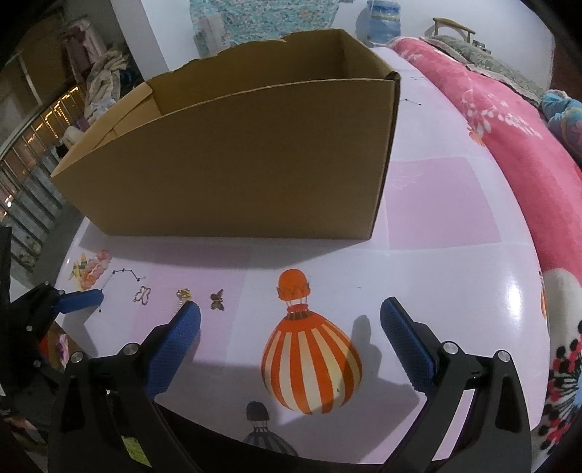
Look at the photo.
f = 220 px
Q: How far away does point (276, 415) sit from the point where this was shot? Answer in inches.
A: Roughly 4.0 inches.
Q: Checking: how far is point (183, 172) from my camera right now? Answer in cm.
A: Roughly 10.9 centimeters.
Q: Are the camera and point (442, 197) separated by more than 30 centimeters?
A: No.
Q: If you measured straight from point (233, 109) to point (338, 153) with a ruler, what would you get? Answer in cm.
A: Roughly 4.7 centimeters.
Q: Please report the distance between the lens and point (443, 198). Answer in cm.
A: Roughly 14.9 centimeters.
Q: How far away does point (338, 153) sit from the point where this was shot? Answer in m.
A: Roughly 0.090 meters.
